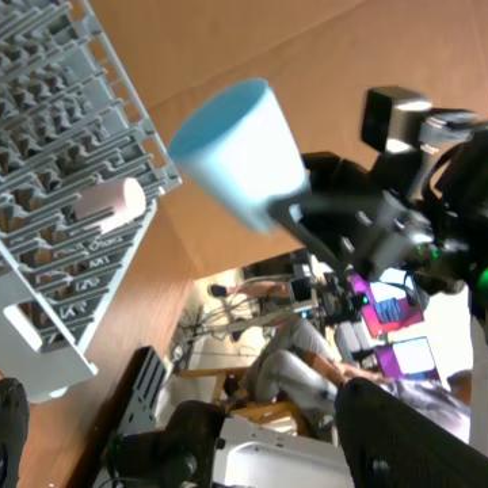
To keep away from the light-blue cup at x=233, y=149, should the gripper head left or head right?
Left

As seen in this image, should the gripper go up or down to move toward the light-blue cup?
Up

